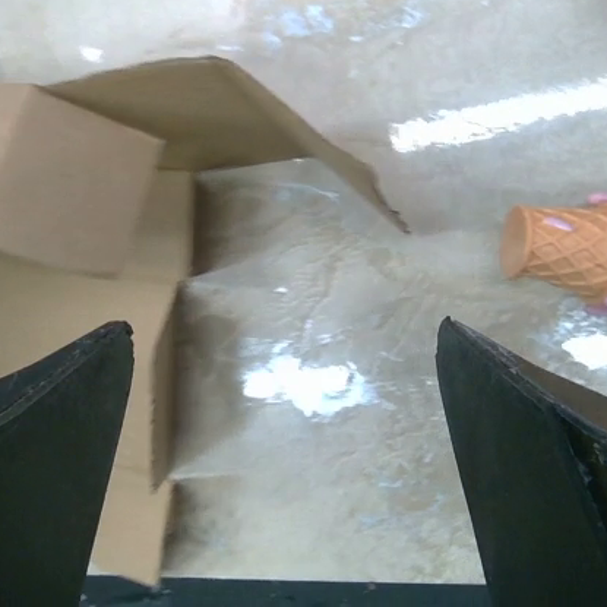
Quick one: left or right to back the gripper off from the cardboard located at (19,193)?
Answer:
right
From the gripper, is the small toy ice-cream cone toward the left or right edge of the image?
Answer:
right
